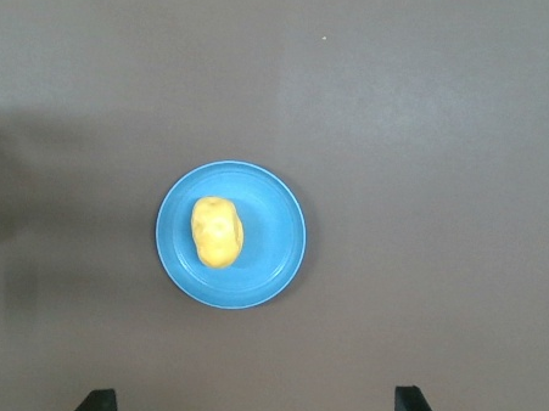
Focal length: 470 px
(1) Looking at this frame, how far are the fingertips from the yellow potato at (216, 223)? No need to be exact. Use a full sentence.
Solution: The gap between the jaw tips and the yellow potato at (216, 223) is about 43 cm.
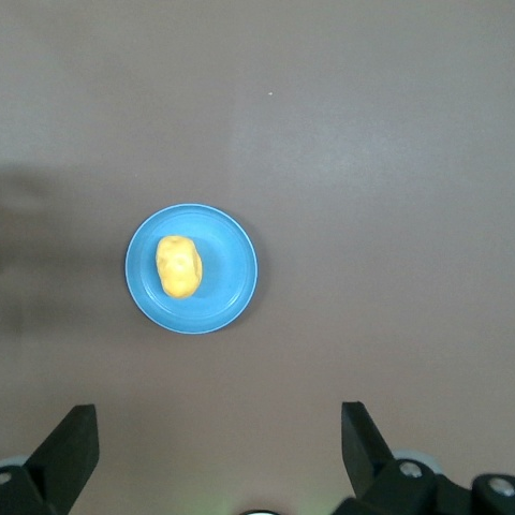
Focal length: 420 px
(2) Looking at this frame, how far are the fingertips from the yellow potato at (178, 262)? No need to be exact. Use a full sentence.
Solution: The gap between the jaw tips and the yellow potato at (178, 262) is about 43 cm.
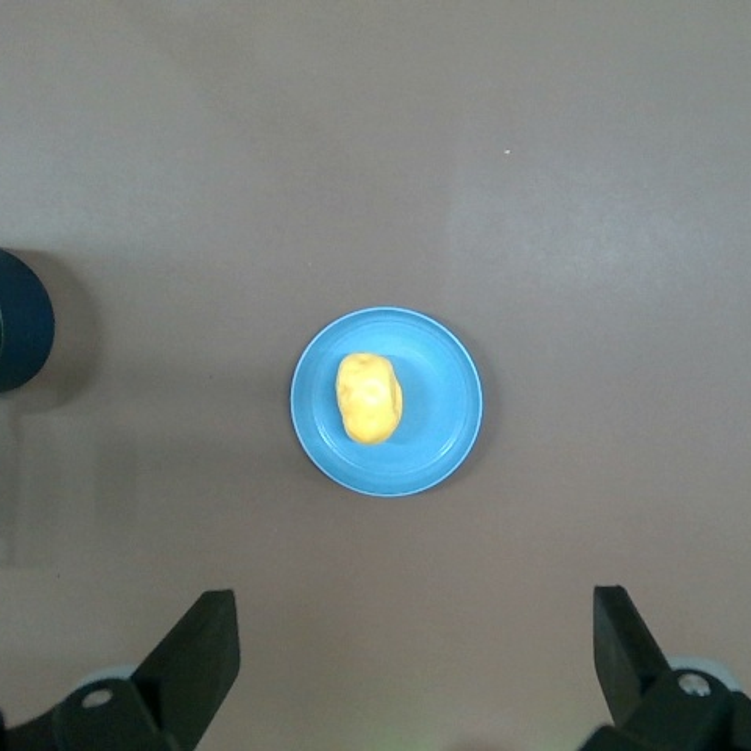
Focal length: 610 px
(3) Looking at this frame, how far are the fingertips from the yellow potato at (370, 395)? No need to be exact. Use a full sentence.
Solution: The gap between the jaw tips and the yellow potato at (370, 395) is about 43 cm.
